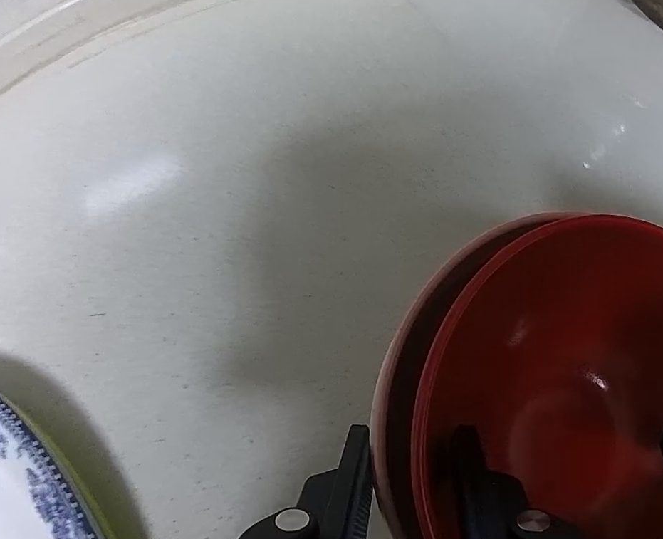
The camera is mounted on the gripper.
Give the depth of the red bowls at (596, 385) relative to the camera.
13.1 centimetres
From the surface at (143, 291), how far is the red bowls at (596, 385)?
18.9 centimetres
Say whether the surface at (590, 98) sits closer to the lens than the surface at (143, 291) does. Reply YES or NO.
NO
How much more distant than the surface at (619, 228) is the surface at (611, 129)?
12.7 centimetres
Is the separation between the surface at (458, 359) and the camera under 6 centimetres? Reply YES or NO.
NO
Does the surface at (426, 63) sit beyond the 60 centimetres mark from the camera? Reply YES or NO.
NO
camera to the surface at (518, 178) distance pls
21.0 centimetres
